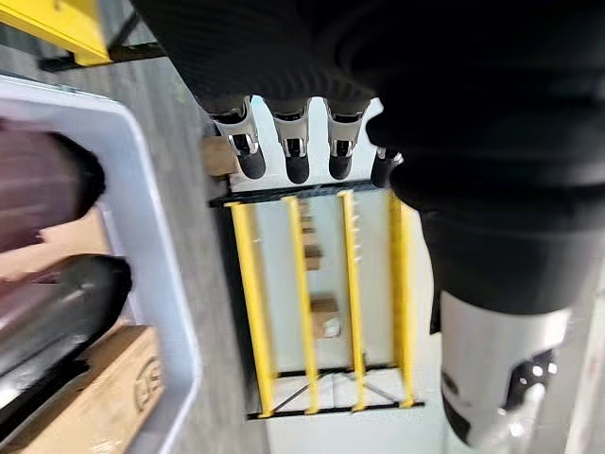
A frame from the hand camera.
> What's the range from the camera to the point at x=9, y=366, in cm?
Somewhere near 28.4 centimetres.
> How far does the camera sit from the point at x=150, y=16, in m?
Looks like 0.065 metres.
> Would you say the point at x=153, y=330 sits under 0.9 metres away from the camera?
yes
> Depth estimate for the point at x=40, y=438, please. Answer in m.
Maybe 0.277 metres.
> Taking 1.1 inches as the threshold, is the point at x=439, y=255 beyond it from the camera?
yes
